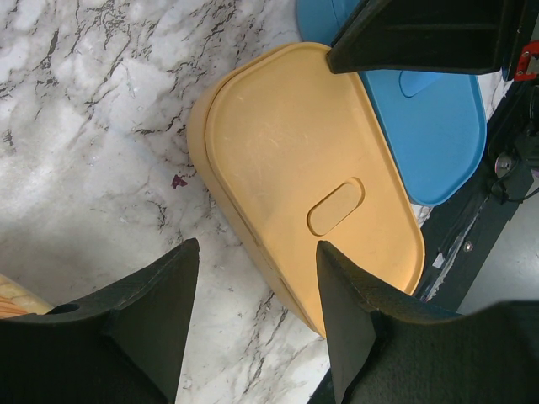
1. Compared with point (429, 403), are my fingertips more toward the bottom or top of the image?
The fingertips are nearer the top of the image than point (429, 403).
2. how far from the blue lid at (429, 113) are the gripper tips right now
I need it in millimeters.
Looks like 169 mm.
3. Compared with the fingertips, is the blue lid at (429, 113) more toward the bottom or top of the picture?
The blue lid at (429, 113) is nearer the top of the picture than the fingertips.
